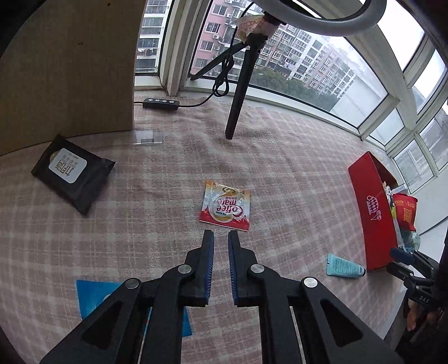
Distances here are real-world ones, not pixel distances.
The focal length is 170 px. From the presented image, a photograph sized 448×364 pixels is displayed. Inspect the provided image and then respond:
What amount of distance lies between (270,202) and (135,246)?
19.3 centimetres

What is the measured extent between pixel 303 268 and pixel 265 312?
20.2cm

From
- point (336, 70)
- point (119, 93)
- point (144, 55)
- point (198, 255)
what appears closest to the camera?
point (198, 255)

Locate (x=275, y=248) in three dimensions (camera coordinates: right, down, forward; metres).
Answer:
(0.073, 0.079, 0.213)

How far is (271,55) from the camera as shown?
1.056ft

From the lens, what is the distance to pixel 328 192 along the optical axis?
30.9 centimetres

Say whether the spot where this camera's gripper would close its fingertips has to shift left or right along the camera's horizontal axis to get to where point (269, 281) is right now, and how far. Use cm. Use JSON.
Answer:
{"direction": "right", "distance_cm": 2.1}

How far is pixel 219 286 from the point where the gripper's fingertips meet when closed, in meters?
0.082

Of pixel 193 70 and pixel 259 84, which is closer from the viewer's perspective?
pixel 193 70

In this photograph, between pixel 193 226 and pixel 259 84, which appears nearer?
pixel 193 226

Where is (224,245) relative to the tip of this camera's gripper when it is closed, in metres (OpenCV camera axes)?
(0.005, 0.030, 0.067)

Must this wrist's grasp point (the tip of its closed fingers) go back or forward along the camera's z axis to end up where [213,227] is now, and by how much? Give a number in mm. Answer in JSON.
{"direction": "forward", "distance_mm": 73}

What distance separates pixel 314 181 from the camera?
0.311 m

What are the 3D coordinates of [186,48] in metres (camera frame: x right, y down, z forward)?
(-0.063, -0.260, 0.230)

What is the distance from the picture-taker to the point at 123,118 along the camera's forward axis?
21.5 centimetres

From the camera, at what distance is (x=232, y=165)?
259 mm

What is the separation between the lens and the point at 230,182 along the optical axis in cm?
24.3

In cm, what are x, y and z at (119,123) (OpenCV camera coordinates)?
(-15.7, -10.4, 21.8)

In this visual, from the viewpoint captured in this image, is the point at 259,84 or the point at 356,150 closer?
the point at 259,84

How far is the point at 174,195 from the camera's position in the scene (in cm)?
20.7

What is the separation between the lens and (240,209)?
0.226 m

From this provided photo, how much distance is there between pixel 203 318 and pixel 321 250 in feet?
0.676

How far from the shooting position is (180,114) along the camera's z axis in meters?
0.285

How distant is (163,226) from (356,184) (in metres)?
0.464

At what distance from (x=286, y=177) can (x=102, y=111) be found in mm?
322

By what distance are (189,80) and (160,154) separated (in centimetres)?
21.9

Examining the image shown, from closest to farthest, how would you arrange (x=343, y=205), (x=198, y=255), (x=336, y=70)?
(x=198, y=255), (x=343, y=205), (x=336, y=70)
